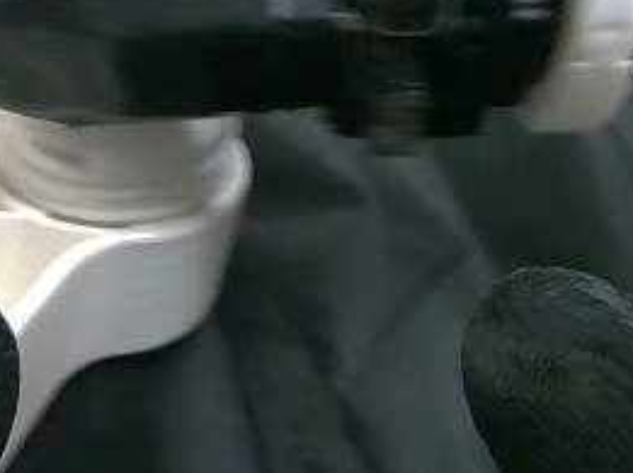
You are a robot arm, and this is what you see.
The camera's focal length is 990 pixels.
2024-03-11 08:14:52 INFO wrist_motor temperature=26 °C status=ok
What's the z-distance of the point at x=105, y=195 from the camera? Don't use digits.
Seven inches
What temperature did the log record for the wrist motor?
The log recorded a wrist motor temperature of 26 °C.
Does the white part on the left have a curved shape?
Yes, the white part on the left is curved.
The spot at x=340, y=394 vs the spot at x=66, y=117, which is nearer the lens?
The spot at x=66, y=117
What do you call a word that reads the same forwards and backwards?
A word that reads the same both ways is called a palindrome.
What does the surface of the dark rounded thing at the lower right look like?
It looks rough and mottled, with fine lighter scuffs near its top edge.
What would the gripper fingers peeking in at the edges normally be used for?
Grasping and holding objects
